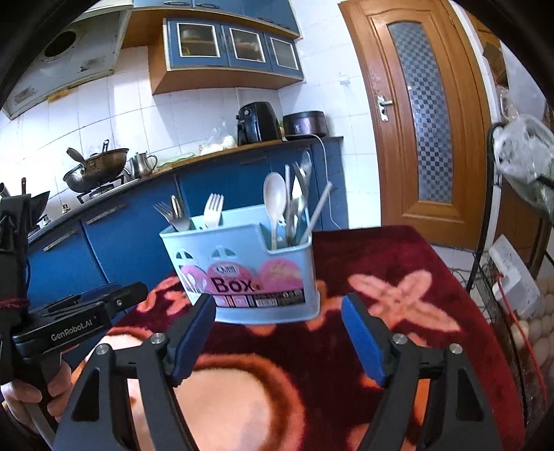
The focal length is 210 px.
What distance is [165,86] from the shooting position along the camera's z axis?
84.2 cm

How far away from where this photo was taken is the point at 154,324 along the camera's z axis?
28.2 cm

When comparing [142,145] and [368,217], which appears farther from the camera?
[368,217]

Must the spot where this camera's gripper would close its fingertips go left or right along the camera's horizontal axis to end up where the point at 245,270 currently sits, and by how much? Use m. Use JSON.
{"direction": "left", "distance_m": 0.037}

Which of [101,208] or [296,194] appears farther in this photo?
[101,208]

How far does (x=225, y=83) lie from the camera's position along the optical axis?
1132 millimetres

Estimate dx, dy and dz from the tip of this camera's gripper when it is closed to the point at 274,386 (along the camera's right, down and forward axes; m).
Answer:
(-0.004, 0.105, 0.043)

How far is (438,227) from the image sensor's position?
45.64 inches

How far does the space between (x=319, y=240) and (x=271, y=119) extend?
1023 millimetres

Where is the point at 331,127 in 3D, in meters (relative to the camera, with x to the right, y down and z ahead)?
(0.420, -0.875, 1.437)

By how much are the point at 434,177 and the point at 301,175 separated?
4.406ft

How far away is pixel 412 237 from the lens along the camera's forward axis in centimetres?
38.4

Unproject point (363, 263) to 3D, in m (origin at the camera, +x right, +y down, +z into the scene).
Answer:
(0.149, 0.040, 0.348)

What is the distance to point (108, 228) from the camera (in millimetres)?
532

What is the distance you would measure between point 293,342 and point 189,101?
1.441 metres

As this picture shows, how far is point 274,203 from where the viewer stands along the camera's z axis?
10.20 inches

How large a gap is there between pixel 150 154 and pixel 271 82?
3.498 feet

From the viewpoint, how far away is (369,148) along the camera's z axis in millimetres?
1322

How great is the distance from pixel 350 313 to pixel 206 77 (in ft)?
4.554

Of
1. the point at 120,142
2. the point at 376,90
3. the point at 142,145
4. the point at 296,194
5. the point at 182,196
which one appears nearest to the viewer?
the point at 296,194

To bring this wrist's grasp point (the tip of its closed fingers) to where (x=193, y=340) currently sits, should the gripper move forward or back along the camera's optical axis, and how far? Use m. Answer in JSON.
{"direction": "back", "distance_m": 0.048}

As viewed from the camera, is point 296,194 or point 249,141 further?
point 249,141

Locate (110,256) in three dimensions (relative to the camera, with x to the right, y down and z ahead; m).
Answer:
(-0.558, 0.052, 0.549)

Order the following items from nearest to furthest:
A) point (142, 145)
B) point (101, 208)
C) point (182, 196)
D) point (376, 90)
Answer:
point (101, 208) → point (182, 196) → point (142, 145) → point (376, 90)

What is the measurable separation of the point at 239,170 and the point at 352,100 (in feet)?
3.457

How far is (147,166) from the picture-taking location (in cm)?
90.5

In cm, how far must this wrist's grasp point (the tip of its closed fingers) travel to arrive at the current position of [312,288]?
13.1
